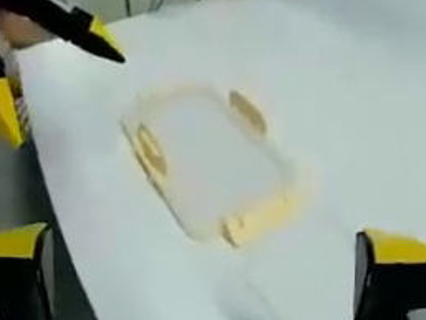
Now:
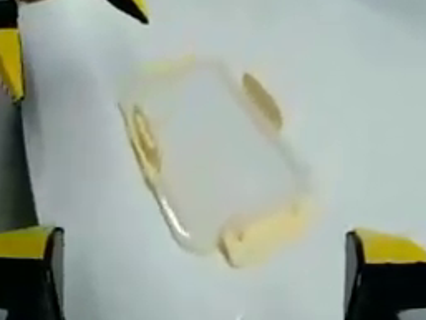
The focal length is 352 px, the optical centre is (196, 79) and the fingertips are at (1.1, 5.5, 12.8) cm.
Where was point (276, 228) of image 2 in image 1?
[271, 214]
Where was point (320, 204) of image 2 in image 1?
[309, 192]
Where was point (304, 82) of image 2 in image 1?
[284, 95]
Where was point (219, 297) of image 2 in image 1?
[226, 273]
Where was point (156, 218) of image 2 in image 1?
[165, 214]
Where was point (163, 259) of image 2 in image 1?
[173, 248]
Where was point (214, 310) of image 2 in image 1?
[222, 284]
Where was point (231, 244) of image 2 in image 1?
[233, 230]
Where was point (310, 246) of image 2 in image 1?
[305, 225]
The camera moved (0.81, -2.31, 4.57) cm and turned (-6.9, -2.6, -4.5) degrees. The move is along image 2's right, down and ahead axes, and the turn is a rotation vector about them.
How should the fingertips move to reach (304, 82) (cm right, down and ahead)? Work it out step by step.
Same point in image 1: (284, 95)
Lens distortion: small
Corrected for the turn = (284, 95) rotated by (6.9, 2.6, 4.5) degrees = (301, 60)
Disparity in y = 60 - 82 = -22 px
Pixels from centre = 60 - 79 = -19 px
Depth = (focal length * move down - pixels from centre * move ahead) / disparity = (352 * (-2.31) - (-19) * 4.57) / (-22) = (-813.12 - (-86.83)) / (-22) = -726.29 / (-22) = 33.0 cm
Right of the camera ~ 10.4 cm
Down from the camera ~ 0.2 cm
Offset = (right, down, depth) - fingertips = (10.4, 0.2, 33.0) - (1.1, 5.5, 12.8) = (9.3, -5.3, 20.2) cm
Between the fingers? no
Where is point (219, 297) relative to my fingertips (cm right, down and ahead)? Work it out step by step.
Same point in image 1: (226, 273)
Lens distortion: too large to triangulate
Estimated depth ~ 18.1 cm
Right of the camera ~ 1.4 cm
Down from the camera ~ 13.0 cm
Offset = (right, down, depth) - fingertips = (1.4, 13.0, 18.1) - (1.1, 5.5, 12.8) = (0.3, 7.5, 5.3) cm
Between the fingers? no
